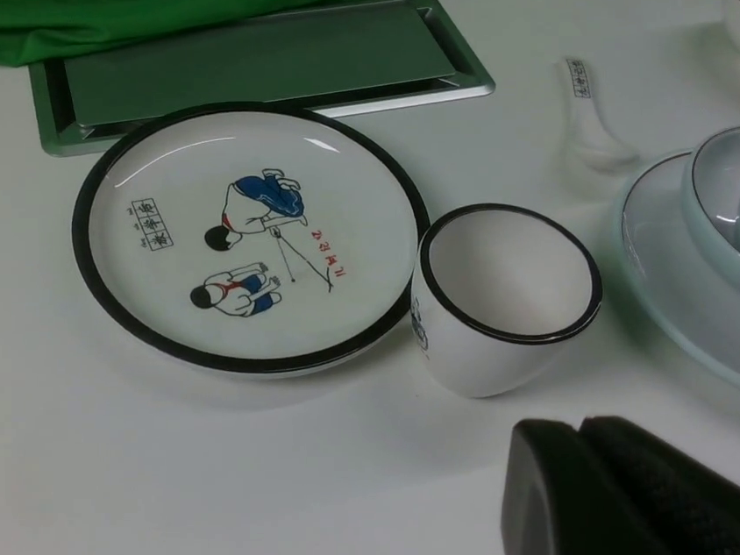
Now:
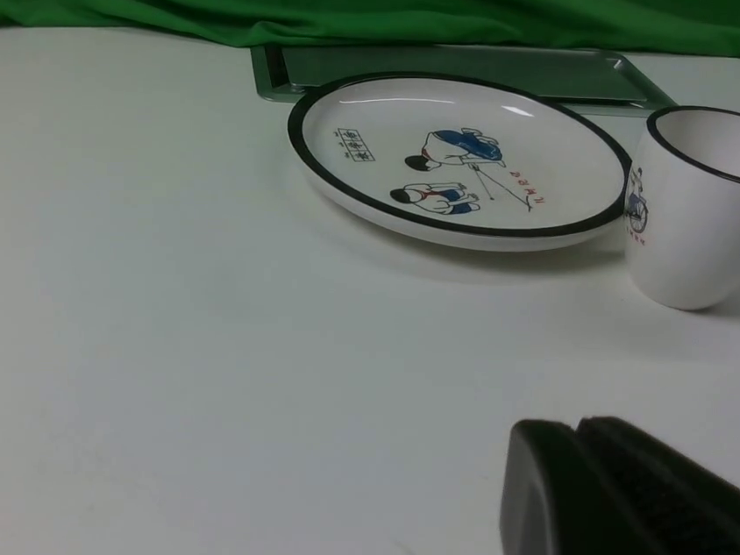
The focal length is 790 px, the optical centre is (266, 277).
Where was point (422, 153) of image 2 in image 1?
[222, 222]
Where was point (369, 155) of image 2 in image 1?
[167, 237]
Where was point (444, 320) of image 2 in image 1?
[248, 470]
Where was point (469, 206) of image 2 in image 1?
[270, 298]
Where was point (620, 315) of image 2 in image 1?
[414, 417]
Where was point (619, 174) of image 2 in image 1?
[412, 235]
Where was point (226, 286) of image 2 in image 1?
[27, 476]
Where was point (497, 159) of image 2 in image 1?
[299, 213]
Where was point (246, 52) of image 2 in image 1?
[25, 73]
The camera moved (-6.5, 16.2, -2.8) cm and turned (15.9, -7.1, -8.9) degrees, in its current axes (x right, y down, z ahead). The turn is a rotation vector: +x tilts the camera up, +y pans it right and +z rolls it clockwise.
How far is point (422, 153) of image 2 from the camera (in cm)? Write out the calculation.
Same point in image 1: (222, 222)
Lens distortion: small
Without the rotation = (222, 222) rotated by (-15.9, 7.1, 8.9) degrees = (312, 445)
Shift in y = 445 - 153 = 292 px
Pixels from centre = 445 - 277 = 168 px
Depth = (focal length * move down - pixels from centre * move ahead) / shift = (790 * 16.2 - 168 * (-2.8)) / 292 = (12798 - (-470.4)) / 292 = 13268.4 / 292 = 45.4 cm
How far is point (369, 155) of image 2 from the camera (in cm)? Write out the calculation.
Same point in image 1: (167, 237)
Lens distortion: small
Without the rotation = (167, 237) rotated by (-15.9, 7.1, 8.9) degrees = (255, 451)
Shift in y = 451 - 155 = 296 px
Pixels from centre = 451 - 277 = 174 px
Depth = (focal length * move down - pixels from centre * move ahead) / shift = (790 * 16.2 - 174 * (-2.8)) / 296 = (12798 - (-487.2)) / 296 = 13285.2 / 296 = 44.9 cm
